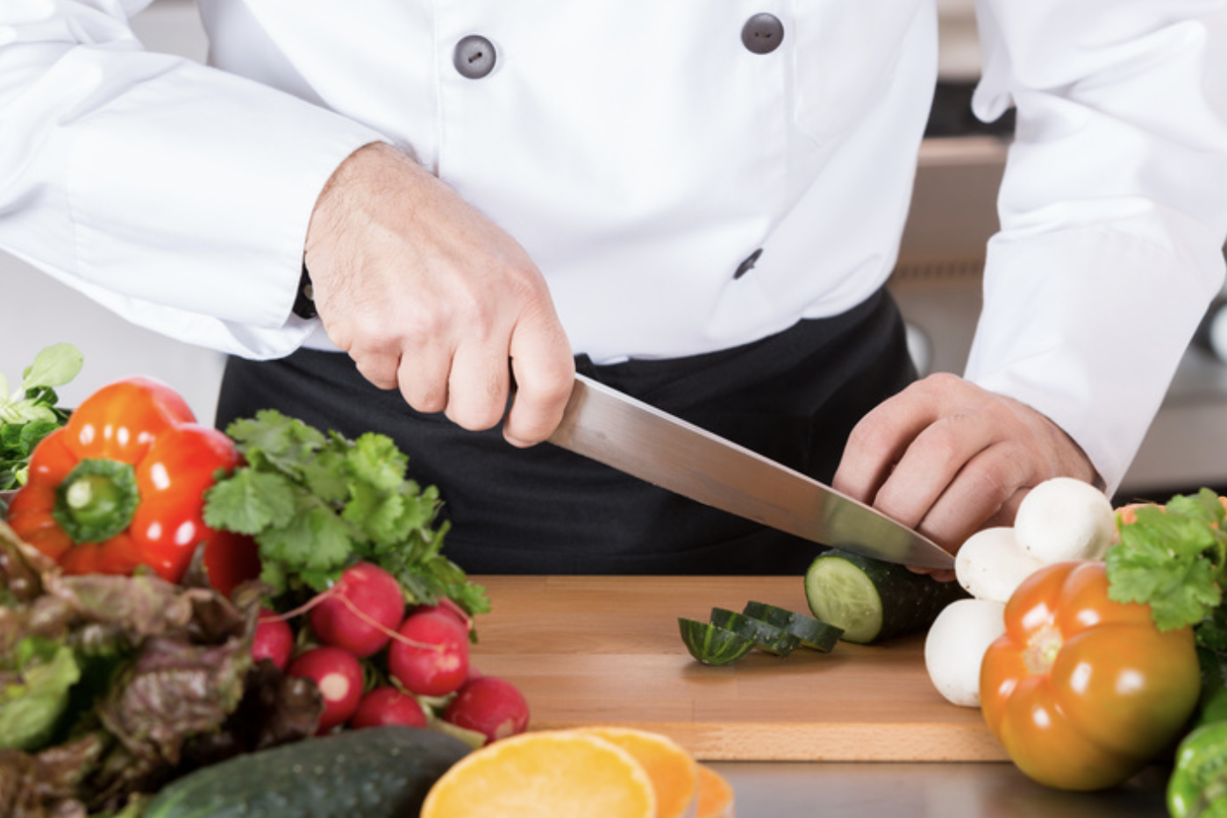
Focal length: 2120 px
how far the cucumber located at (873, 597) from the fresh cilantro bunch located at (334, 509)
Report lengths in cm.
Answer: approximately 30.6 cm
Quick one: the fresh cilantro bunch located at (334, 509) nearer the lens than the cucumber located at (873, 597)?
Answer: yes
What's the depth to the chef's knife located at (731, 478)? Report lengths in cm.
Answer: approximately 110.3 cm
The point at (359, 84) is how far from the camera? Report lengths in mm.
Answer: approximately 1155 mm
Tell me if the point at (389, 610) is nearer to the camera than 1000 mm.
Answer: yes
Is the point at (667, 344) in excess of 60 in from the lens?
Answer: no
